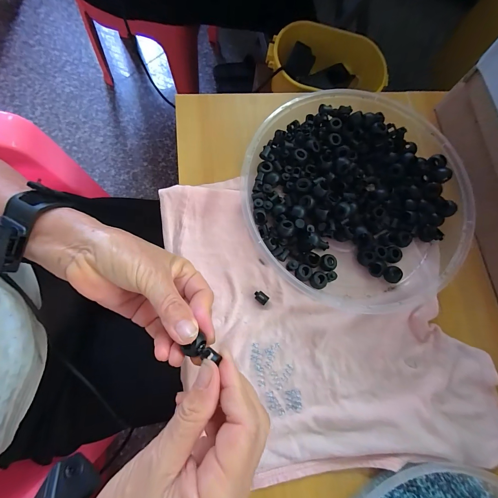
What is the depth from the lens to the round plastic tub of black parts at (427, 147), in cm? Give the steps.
Edges: (242, 200), (474, 200)
True span parallel to the image plane ≈ 24.9 cm
Span in the image = 474 − 242 = 232 px
Focal length ≈ 260 px
Distance from the camera = focal length × true span ÷ span in the image = 260 × 24.9 ÷ 232 = 27.9 cm
